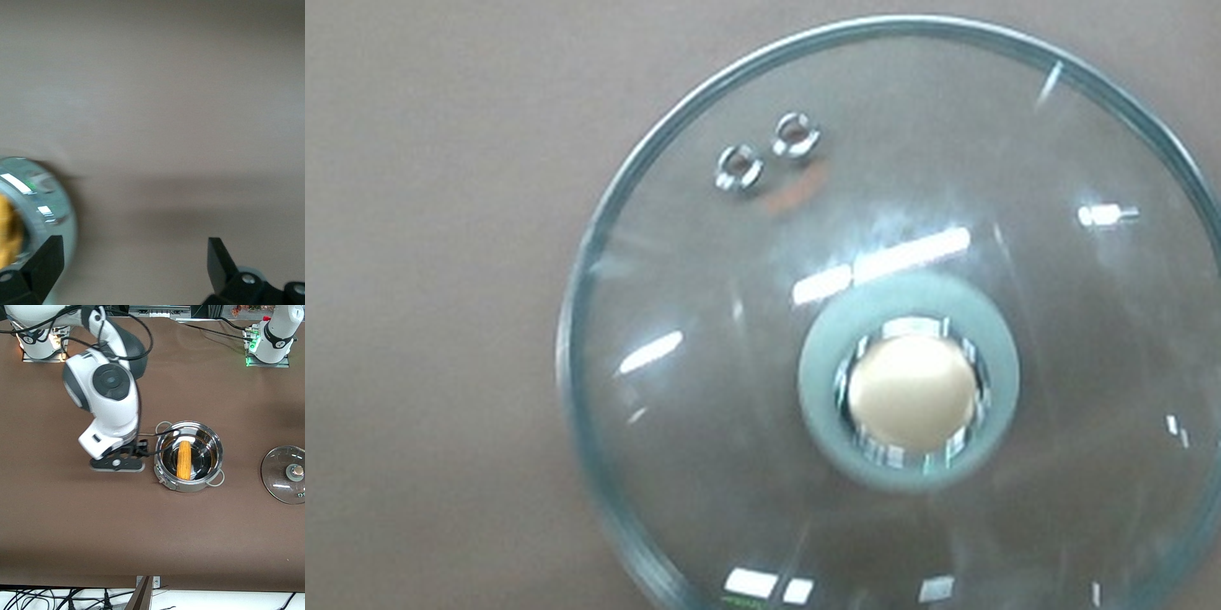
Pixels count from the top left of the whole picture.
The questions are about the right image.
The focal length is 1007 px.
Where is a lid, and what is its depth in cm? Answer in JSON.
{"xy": [903, 391], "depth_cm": 31.3}
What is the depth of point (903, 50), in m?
0.35
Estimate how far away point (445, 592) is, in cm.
36.3
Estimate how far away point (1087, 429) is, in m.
0.35
